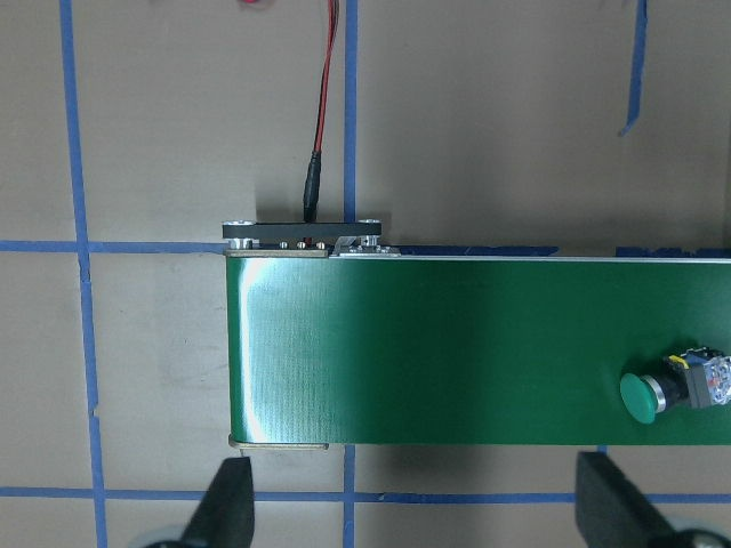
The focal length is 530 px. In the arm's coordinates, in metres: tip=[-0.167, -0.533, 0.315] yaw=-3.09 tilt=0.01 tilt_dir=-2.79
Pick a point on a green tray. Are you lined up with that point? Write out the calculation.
Green tray: at (354, 351)
Going straight down, the gripper lands at: (383, 315)
Offset right in the image ≈ -0.023 m
Offset up in the image ≈ -0.028 m
Image right, in the arm's axes = (cos(yaw), sin(yaw)) = (cos(-3.09), sin(-3.09)) = (-0.999, -0.052)
Image up, in the arm's axes = (-sin(yaw), cos(yaw)) = (0.052, -0.999)
Move = offset right × image right + offset up × image up = -0.023 × (-0.999, -0.052) + (-0.028) × (0.052, -0.999) = (0.022, 0.029) m
Target = tip + move = (-0.167, -0.533) + (0.022, 0.029) = (-0.145, -0.504) m
Distance to move = √(0.022² + 0.029²) = 0.036 m
Lined up (within 0.02 m)? 0.036 ≥ 0.02, so no
